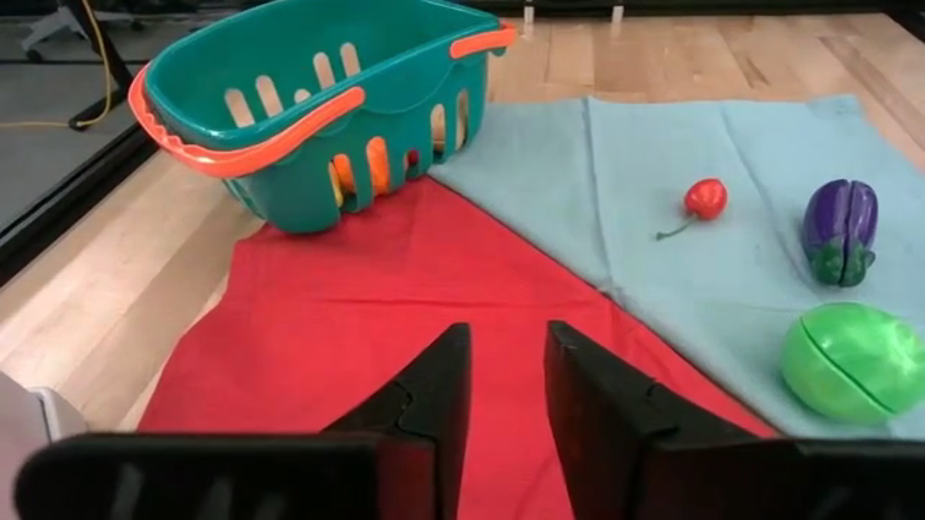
Operator: What is the lateral distance, with direction, from the gripper tips to the green fruit at pixel (853, 361)?
Robot: Right by 0.142 metres
Operator: how much to nudge the hand left or right for the purple eggplant at pixel (840, 218)
Robot: Right by 0.195 metres
Operator: How far is the green fruit at pixel (853, 361) from me, looking through this camera?
Robot: About 0.182 metres
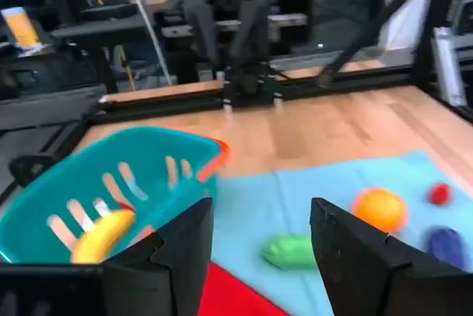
Operator: What is the lateral distance, with direction, from the gripper tips to the small red strawberry at pixel (440, 193)?
Robot: Right by 0.227 metres
Operator: How far is the small red strawberry at pixel (440, 193) from me, looking through this camera?
Robot: About 0.330 metres
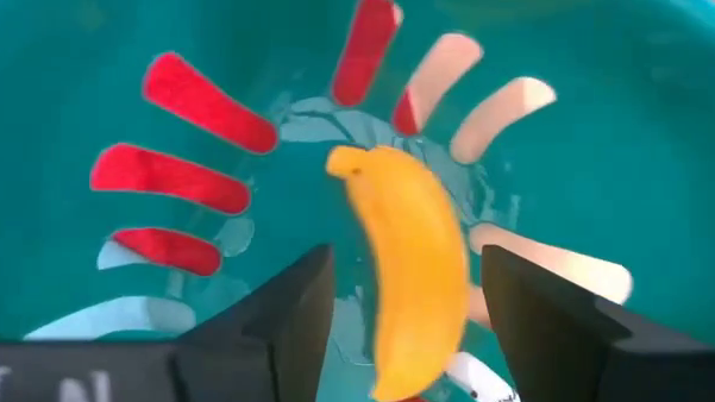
Operator: How far is the banana at pixel (397, 196) from me, looking through this camera?
Robot: About 0.127 metres
